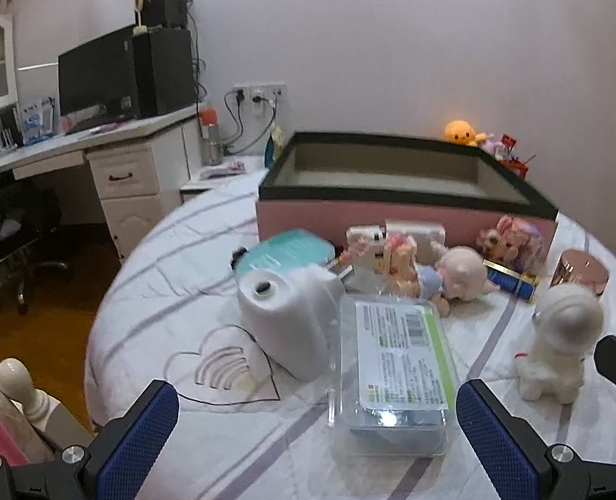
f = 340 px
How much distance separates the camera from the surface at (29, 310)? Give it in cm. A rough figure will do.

approx. 127 centimetres

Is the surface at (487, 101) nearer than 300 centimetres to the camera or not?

yep

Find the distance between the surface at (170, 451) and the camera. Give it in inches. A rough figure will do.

approx. 5 inches

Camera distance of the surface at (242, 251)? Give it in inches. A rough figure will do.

approx. 11 inches

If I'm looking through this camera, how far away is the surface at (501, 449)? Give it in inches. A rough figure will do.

approx. 3 inches

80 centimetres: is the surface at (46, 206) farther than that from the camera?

yep

